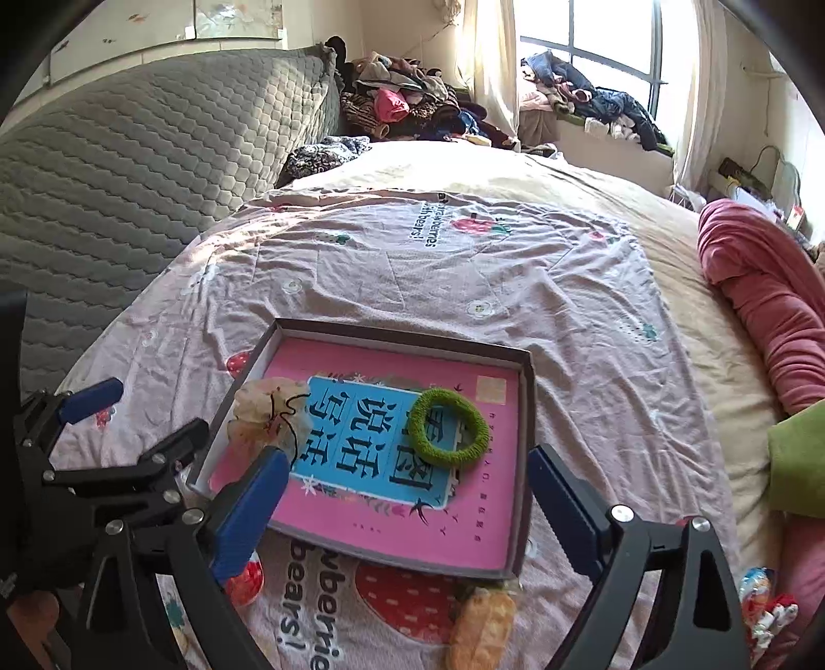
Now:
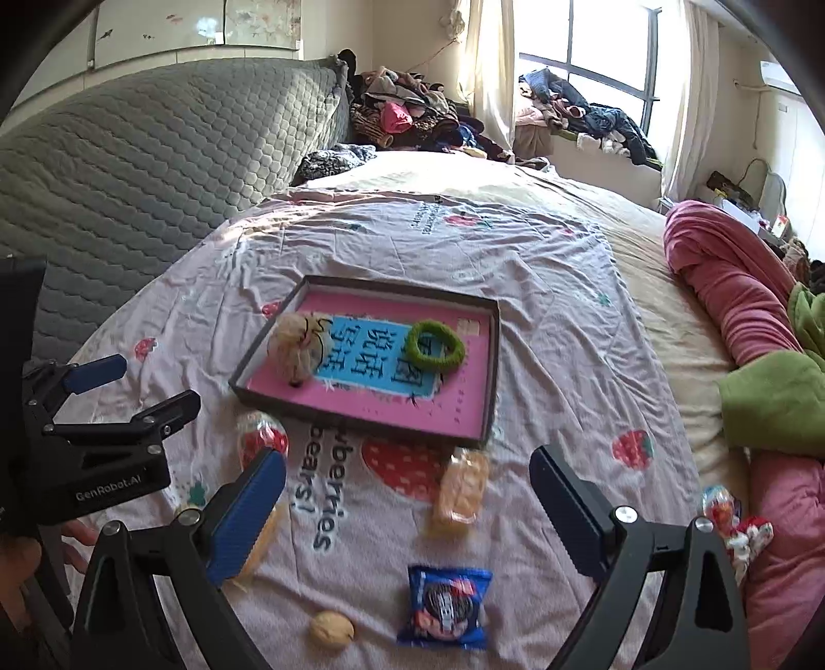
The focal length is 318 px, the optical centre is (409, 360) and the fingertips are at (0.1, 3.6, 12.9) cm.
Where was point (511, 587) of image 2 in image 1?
out of view
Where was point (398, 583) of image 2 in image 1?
out of view
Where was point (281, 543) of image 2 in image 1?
out of view
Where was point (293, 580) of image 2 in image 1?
out of view
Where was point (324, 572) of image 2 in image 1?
out of view
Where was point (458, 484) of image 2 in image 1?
[477, 634]
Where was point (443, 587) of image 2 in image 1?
out of view
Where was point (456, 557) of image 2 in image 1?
out of view
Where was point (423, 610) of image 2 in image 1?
out of view
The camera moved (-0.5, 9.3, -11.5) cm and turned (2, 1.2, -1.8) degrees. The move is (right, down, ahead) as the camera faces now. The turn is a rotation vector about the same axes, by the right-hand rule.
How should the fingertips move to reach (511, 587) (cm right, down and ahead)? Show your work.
Same point in image 1: out of view, so can't triangulate
Depth by eye ≈ 21.4 cm
Right of the camera ≈ 8.8 cm
Down from the camera ≈ 19.8 cm
From the fingertips = (right, down, depth) − fingertips = (8.8, 19.8, 21.4) − (0.1, 3.6, 12.9) = (8.7, 16.2, 8.5) cm
Between the fingers? no
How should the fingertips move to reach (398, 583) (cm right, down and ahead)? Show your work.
Same point in image 1: out of view, so can't triangulate
Depth by eye ≈ 22.0 cm
Right of the camera ≈ -1.0 cm
Down from the camera ≈ 18.8 cm
From the fingertips = (right, down, depth) − fingertips = (-1.0, 18.8, 22.0) − (0.1, 3.6, 12.9) = (-1.1, 15.2, 9.1) cm
Between the fingers? no
